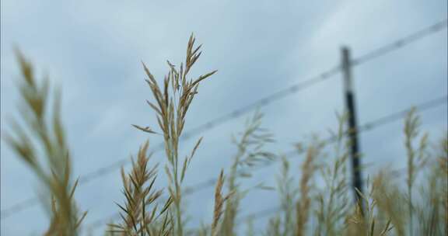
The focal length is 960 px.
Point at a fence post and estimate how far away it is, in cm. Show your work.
Position in the image: (352, 126)
Endpoints: (344, 46), (362, 213)
Apparent size = √((362 - 344)² + (213 - 46)²) = 168 px
Real size ≈ 85.0 cm
Distance from the camera = focal length · real size / apparent size = 960 · 85.0 / 168 = 485.7 cm
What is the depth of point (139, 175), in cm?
202.5
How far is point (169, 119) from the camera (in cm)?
200.0
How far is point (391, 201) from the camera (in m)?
2.029
